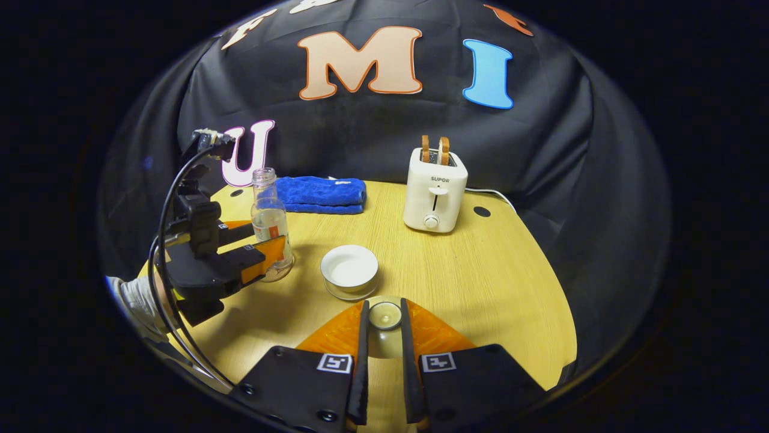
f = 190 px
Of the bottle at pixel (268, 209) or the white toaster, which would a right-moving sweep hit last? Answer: the white toaster
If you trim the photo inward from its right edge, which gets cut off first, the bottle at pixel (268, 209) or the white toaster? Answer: the white toaster
